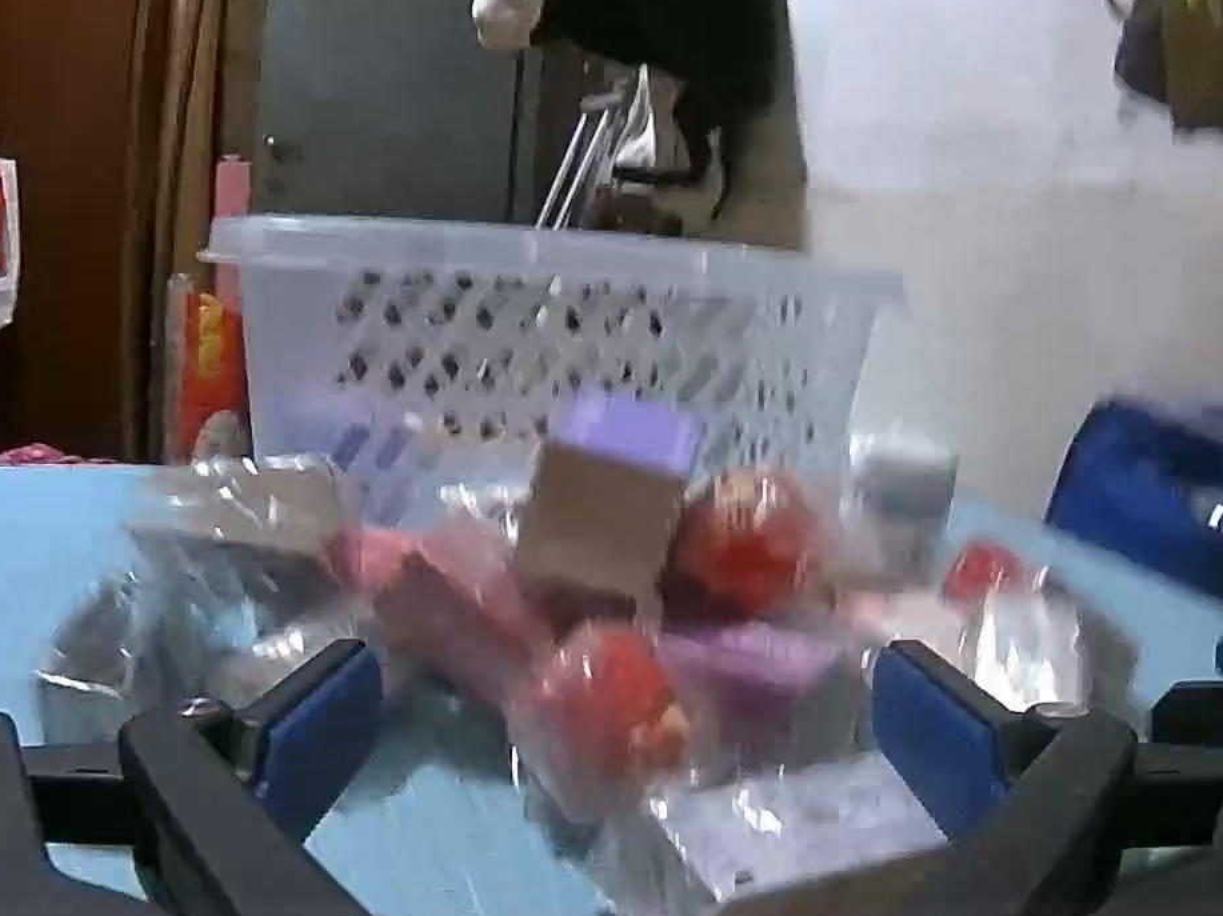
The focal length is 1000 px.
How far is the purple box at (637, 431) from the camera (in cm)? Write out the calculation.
True size ≈ 3.7 cm
Edge pixels: (564, 412), (697, 447)
Apparent size = √((697 − 564)² + (447 − 412)²) = 138 px
Distance from the camera = focal length × true size ÷ apparent size = 1000 × 3.7 ÷ 138 = 26.8 cm
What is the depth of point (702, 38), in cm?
140.0
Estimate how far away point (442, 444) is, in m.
0.36
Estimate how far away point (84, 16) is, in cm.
199.1
